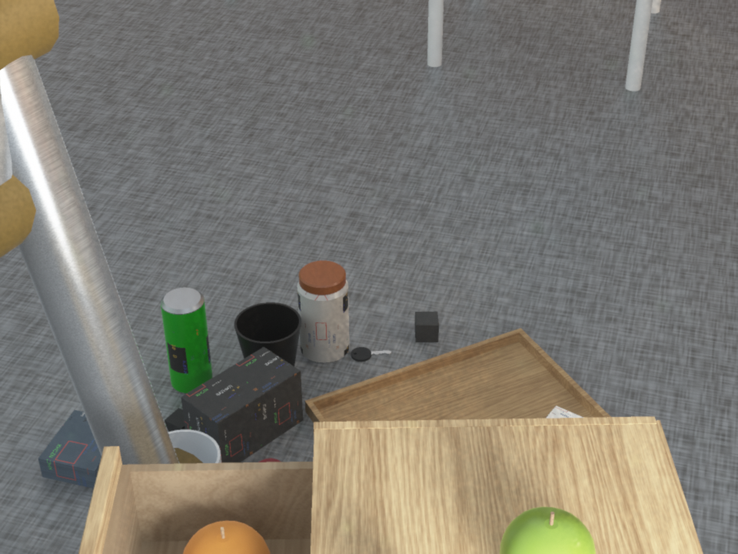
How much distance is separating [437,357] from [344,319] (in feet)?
0.43

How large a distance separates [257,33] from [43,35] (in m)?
1.51

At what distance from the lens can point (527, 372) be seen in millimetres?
1521

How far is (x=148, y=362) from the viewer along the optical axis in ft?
5.08

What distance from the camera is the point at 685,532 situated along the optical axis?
84.1 cm

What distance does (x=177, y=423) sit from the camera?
1.41m

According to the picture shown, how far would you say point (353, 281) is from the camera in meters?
1.69

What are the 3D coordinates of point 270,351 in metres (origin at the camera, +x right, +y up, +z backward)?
(-0.120, -0.090, -1.435)

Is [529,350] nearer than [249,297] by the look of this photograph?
Yes

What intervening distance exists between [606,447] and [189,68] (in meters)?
1.56

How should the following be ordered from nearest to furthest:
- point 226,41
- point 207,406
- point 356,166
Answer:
1. point 207,406
2. point 356,166
3. point 226,41

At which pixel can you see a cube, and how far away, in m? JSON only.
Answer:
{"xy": [427, 327], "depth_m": 1.561}

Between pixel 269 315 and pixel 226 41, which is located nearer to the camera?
pixel 269 315

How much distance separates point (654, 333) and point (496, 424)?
71.6 centimetres

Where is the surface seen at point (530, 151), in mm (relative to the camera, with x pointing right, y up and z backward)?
(273, 213, -2002)

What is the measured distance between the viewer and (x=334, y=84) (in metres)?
2.22

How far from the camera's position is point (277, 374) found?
140.0cm

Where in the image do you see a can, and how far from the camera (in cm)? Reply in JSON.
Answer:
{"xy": [186, 338], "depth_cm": 143.8}

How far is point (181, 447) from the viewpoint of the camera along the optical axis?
132.8 centimetres
